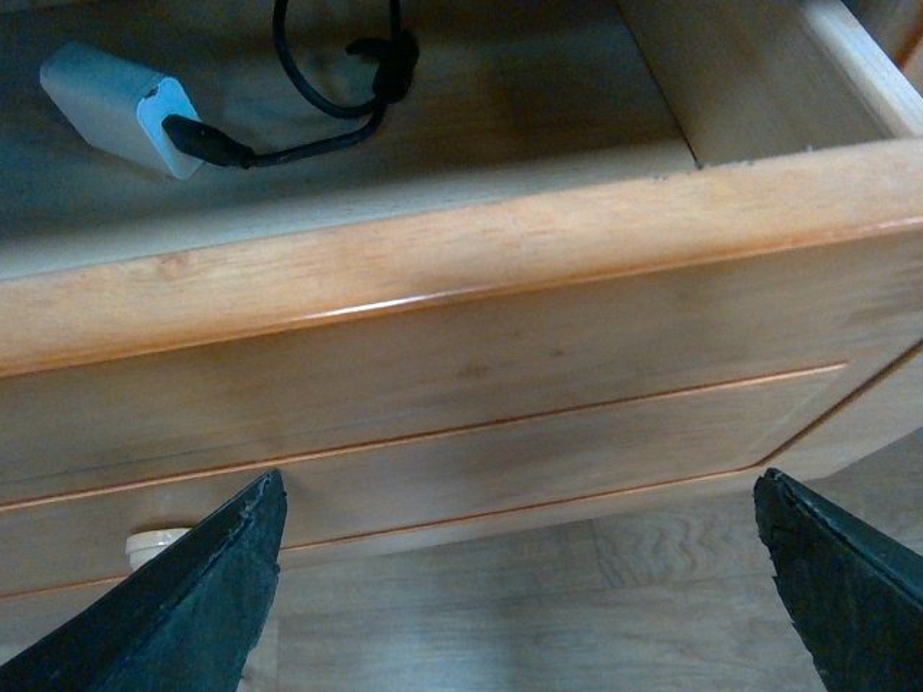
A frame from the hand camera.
How far to go forward till I'm level with the charger at x=118, y=90? Tell me briefly.

About 5.9 inches.

Q: lateral offset of the charger at x=118, y=90 from the end effector's fingertips. Tell me briefly.

5.2 inches left or so.

vertical offset of the charger at x=118, y=90 from the tool axis in the gripper's own frame? Tell me briefly.

1.9 inches up in the wrist view.

